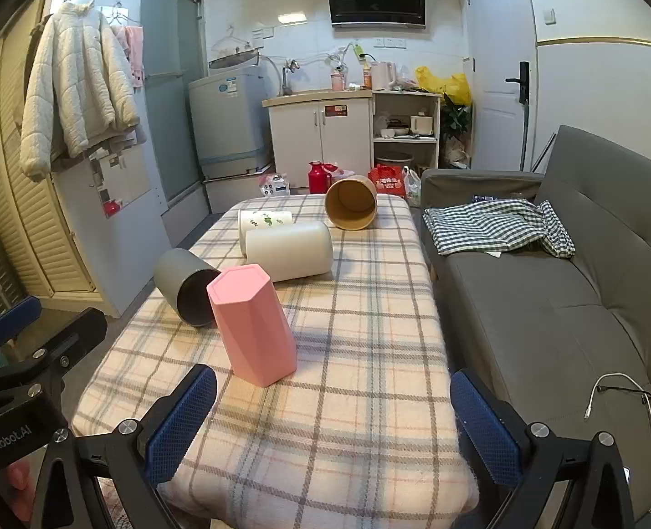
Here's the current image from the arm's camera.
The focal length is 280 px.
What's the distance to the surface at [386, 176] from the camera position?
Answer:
5.9 feet
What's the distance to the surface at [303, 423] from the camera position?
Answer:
0.7 feet
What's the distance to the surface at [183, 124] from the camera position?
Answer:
5.5 feet
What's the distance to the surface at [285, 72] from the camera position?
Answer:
6.1 feet
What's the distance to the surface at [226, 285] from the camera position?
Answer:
0.7 feet
